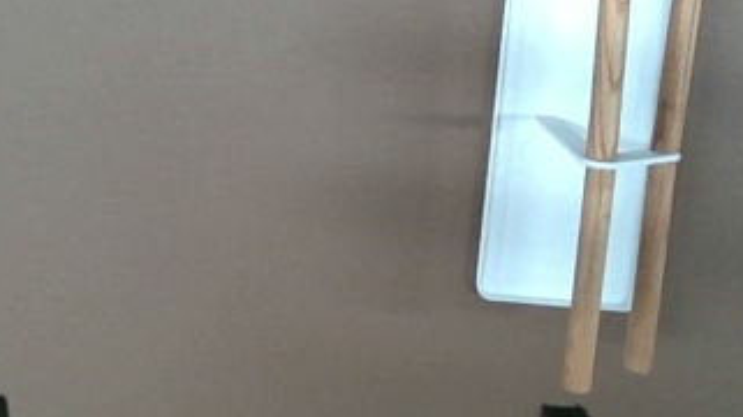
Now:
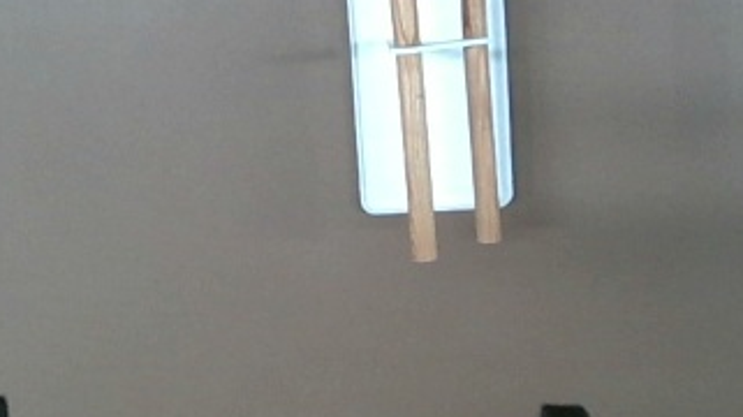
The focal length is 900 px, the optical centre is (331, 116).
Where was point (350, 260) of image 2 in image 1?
[451, 342]
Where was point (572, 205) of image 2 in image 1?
[699, 317]
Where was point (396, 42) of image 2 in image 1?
[591, 154]
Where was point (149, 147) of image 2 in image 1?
[250, 191]
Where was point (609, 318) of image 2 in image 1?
out of view
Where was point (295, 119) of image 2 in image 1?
[416, 185]
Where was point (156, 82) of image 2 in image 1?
[269, 122]
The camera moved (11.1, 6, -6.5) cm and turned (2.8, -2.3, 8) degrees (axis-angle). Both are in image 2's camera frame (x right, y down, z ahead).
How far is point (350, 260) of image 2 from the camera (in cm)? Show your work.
Same point in image 1: (451, 342)
Lens distortion: small
With the camera's turn undone = (451, 342) rotated by (-2.8, 2.3, -8) degrees = (524, 369)
Parallax in x = 524 − 350 = 174 px
Pixels from centre = 524 − 331 = 193 px
Depth = (focal length × move right − pixels from centre × move ahead) / parallax = (900 × 11.1 − 193 × (-6.5)) / 174 = (9990 − (-1254.5)) / 174 = 11244.5 / 174 = 64.6 cm
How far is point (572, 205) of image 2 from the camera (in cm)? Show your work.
Same point in image 1: (699, 317)
Lens distortion: small
With the camera's turn undone = (699, 317) rotated by (-2.8, 2.3, -8) degrees = (775, 310)
Parallax in x = 775 − 572 = 203 px
Pixels from centre = 775 − 331 = 444 px
Depth = (focal length × move right − pixels from centre × move ahead) / parallax = (900 × 11.1 − 444 × (-6.5)) / 203 = (9990 − (-2886)) / 203 = 12876 / 203 = 63.4 cm
